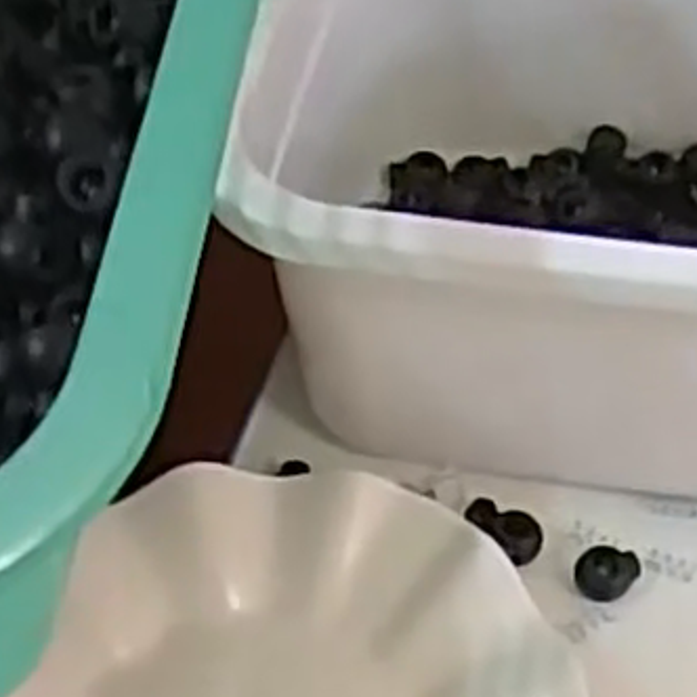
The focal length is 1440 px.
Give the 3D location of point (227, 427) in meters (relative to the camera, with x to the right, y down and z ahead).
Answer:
(-0.040, 0.026, 0.485)

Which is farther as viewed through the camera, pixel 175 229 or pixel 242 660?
pixel 242 660

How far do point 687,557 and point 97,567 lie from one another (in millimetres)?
183

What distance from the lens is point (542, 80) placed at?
54.1cm

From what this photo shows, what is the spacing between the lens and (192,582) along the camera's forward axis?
430 mm

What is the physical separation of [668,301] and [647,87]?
0.188 meters

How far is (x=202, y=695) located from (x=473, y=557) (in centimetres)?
8.8

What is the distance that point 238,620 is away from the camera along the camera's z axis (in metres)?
0.425

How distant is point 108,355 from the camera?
0.793 ft

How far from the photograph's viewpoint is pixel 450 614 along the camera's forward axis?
0.418m

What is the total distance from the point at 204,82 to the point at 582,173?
0.270 m

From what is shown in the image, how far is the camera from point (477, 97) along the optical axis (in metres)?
0.547

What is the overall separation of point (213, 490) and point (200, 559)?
0.073 feet

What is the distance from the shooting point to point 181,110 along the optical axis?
0.289 m

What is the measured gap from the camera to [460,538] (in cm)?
42.8

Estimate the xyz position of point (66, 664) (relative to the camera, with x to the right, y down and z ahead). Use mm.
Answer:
(-80, 90, 413)

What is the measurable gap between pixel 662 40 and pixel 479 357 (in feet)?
0.542

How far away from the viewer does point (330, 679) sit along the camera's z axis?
0.415 m

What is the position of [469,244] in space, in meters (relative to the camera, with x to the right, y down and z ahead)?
(0.030, -0.026, 0.365)
